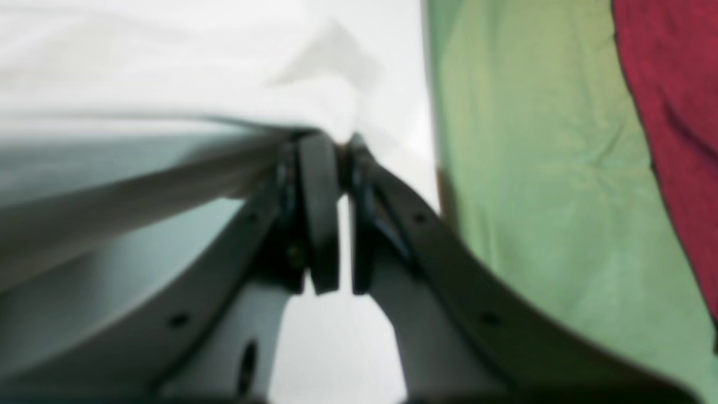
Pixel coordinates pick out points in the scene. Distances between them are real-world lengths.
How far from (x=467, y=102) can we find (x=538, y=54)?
8.9 cm

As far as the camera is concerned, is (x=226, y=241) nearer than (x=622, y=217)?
Yes

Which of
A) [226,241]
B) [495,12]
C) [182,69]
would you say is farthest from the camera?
[495,12]

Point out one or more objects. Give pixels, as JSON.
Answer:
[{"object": "stretched t-shirt", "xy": [65, 96]}]

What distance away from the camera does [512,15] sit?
0.331 metres

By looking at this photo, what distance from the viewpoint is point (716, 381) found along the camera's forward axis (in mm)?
312

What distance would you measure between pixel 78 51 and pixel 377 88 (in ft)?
0.660

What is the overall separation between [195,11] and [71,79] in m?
0.093

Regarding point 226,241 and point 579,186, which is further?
point 579,186

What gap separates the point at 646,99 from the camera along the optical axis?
0.352 metres

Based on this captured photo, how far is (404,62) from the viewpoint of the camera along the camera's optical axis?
0.296 meters

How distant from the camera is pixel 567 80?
0.333 metres

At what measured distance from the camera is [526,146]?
308 mm

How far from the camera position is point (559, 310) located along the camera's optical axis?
287 millimetres

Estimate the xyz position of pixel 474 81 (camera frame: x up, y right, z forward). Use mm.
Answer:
(96, 91, 307)

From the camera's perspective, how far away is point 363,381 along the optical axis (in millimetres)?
243

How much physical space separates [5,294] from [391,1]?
1.045 feet

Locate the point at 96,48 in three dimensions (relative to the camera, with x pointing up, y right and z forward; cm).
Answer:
(10.0, -17.1, 23.8)
